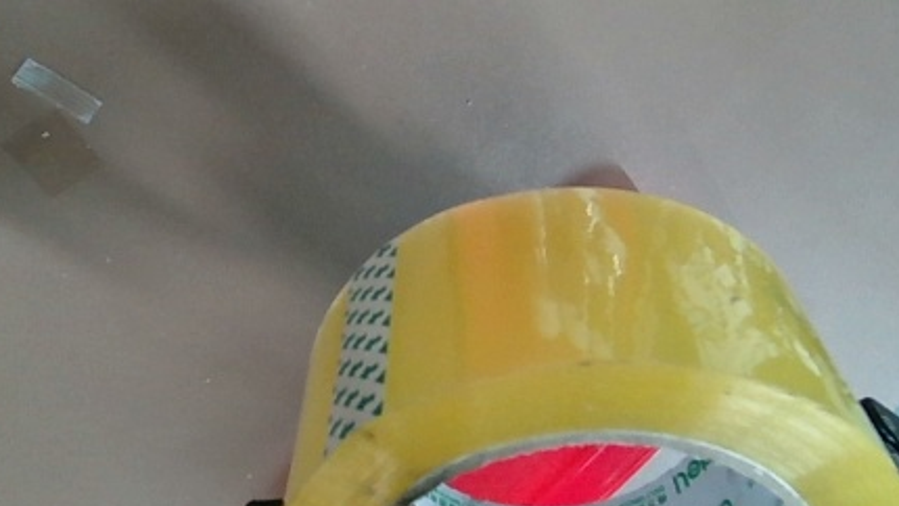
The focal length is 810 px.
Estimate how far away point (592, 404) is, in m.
0.116
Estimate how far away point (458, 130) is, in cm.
38.4
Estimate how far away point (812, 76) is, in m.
0.498
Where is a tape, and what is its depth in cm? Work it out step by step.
Pixel: (538, 320)
Opposite edges: (299, 428), (890, 460)
Size in the image = √((890 - 299)² + (460 - 428)²) = 592 px
Actual size ≈ 9.3 cm
Depth = focal length × actual size / size in the image = 810 × 9.3 / 592 = 12.7 cm
